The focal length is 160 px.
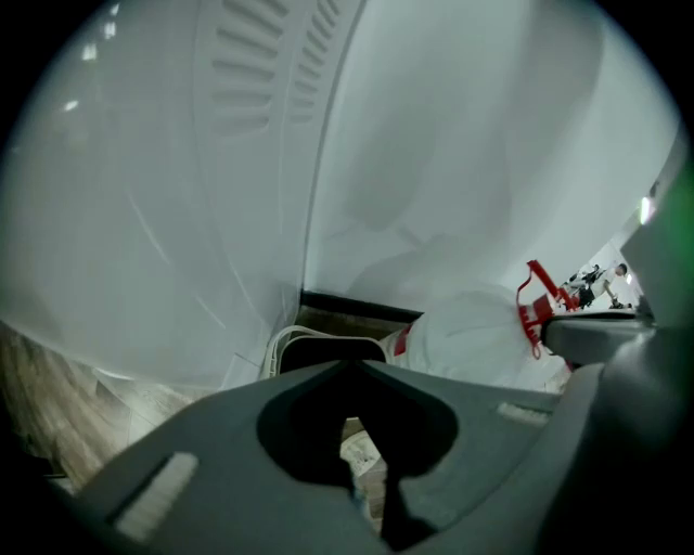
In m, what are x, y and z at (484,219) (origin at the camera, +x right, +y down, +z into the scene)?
(0.276, -0.120, 0.266)

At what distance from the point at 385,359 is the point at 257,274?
353 millimetres

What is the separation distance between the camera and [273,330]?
0.935ft

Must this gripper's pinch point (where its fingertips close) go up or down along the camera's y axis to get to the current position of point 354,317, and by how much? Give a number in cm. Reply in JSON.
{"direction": "down", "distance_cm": 8.6}

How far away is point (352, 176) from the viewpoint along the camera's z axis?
236mm

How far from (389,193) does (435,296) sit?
1.209ft

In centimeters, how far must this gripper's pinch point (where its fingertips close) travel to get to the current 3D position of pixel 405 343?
28.7

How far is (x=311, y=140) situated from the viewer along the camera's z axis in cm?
14.7

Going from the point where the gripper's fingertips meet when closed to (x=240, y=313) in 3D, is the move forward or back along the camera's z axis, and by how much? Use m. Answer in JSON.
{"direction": "forward", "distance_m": 0.025}

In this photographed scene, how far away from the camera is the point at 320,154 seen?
0.21m

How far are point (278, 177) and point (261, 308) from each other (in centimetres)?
15.3

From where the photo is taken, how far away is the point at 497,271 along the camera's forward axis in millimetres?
375

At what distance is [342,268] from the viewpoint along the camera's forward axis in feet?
1.34

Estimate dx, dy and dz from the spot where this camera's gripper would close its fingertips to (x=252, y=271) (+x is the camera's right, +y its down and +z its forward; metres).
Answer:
(-0.097, -0.060, 0.028)

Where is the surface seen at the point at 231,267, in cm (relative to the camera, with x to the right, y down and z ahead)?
(-8.3, -0.8, 10.2)

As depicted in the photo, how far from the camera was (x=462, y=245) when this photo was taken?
32.4 cm

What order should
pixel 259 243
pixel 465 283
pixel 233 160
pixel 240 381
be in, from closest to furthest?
pixel 233 160, pixel 259 243, pixel 240 381, pixel 465 283

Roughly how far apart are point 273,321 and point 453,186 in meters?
0.39

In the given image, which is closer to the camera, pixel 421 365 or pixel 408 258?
pixel 421 365

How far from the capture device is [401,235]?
0.32m

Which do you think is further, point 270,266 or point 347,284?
point 347,284

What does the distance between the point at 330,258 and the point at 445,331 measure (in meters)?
0.29

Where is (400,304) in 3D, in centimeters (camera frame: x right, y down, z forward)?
(17.3, 8.6, 52.6)

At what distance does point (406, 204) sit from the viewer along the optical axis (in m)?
0.27

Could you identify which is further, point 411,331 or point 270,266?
point 411,331

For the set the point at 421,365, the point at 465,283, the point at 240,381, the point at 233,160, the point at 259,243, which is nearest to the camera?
the point at 233,160

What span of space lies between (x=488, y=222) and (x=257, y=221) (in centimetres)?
40.1
